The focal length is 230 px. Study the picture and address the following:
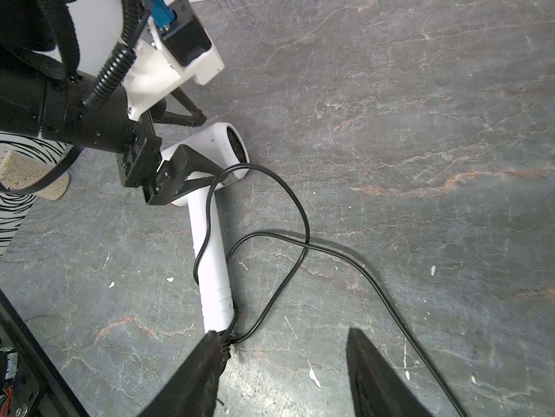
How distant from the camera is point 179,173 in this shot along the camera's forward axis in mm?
217

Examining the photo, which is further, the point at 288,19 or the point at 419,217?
the point at 288,19

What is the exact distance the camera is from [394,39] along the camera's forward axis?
312 millimetres

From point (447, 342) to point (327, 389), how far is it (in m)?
0.116

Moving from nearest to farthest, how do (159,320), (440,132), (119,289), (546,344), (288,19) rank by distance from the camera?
(546,344) < (440,132) < (159,320) < (119,289) < (288,19)

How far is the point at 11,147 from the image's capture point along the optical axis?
1.803 feet

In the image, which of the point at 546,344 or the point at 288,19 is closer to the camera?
the point at 546,344

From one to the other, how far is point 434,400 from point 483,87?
0.975 ft

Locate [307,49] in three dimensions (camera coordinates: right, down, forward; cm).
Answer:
(4.8, -23.6, 36.8)

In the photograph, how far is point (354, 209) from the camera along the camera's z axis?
0.264 meters

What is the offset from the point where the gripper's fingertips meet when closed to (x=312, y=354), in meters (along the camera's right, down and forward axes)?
(0.032, 0.088, 0.142)

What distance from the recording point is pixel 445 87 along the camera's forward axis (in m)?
0.265

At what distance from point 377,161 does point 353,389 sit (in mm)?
233

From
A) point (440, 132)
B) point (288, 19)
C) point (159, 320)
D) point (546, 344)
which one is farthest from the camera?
point (288, 19)

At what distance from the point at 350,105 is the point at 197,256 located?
26.7cm

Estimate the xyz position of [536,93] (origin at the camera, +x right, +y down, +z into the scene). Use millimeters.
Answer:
(264, -109, 229)

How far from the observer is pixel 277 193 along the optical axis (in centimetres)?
31.0

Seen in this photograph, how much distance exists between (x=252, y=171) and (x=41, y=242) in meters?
0.481

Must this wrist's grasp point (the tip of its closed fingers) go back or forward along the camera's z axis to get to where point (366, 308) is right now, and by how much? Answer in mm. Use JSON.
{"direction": "forward", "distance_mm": 135}

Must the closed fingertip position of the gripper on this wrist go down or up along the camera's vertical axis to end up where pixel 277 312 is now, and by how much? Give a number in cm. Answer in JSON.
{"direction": "down", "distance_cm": 5.9}

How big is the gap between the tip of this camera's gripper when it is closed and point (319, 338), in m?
0.166

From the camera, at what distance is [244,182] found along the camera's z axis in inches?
13.25

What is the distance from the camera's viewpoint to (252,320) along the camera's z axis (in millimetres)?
272

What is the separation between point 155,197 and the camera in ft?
0.762

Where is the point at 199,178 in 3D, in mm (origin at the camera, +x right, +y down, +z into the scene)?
(-89, -32, 268)

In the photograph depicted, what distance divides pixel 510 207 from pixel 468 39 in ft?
0.655

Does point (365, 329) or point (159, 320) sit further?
point (159, 320)
